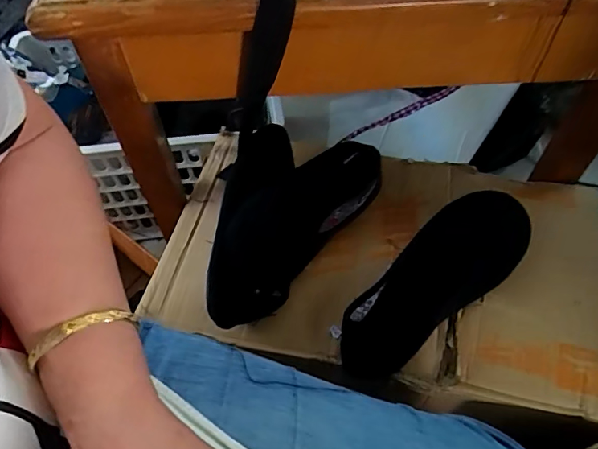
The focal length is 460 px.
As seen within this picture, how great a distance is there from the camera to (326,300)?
530 millimetres

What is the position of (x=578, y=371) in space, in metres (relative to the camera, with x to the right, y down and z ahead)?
(0.295, 0.155, 0.481)

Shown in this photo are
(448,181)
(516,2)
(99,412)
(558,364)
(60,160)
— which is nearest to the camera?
(99,412)

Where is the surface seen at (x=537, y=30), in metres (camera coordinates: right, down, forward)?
(0.220, -0.178, 0.421)

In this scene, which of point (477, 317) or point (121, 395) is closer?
point (121, 395)

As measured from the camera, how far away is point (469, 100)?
90.5cm

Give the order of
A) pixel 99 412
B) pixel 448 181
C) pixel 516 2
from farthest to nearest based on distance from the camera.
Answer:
1. pixel 448 181
2. pixel 516 2
3. pixel 99 412

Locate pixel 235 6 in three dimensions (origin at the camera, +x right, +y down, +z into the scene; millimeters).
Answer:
(-53, -182, 380)

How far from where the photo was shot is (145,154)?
0.543 metres

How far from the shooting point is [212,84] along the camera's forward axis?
1.483ft

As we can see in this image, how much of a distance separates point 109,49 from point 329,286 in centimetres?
33.5

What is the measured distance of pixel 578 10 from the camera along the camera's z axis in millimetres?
410

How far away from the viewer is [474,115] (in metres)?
0.904

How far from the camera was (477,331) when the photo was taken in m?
0.504

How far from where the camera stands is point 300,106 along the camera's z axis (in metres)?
1.033

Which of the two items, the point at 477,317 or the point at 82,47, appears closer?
the point at 82,47

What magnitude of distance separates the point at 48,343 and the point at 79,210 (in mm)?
80

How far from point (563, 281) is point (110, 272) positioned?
494mm

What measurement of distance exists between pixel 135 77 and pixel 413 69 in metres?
0.277

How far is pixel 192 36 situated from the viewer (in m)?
0.397

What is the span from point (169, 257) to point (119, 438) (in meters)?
0.381

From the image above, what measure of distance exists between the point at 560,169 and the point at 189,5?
502 mm

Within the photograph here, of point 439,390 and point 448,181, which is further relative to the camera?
point 448,181
